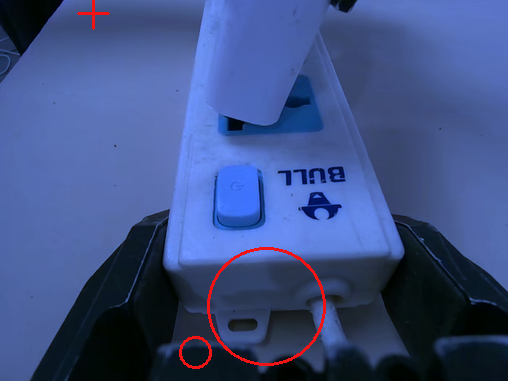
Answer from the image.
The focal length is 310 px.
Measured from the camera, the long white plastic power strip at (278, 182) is 82 mm away.
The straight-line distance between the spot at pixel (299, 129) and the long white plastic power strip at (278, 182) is 21 mm.
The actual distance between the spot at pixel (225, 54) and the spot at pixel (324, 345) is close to 74 mm.
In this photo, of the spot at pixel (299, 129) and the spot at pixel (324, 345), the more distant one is the spot at pixel (299, 129).
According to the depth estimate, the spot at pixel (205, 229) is 73 mm from the camera.
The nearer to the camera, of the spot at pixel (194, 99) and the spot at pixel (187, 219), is the spot at pixel (187, 219).
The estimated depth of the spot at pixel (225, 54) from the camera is 77 mm.
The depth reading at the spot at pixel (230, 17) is 72 mm.
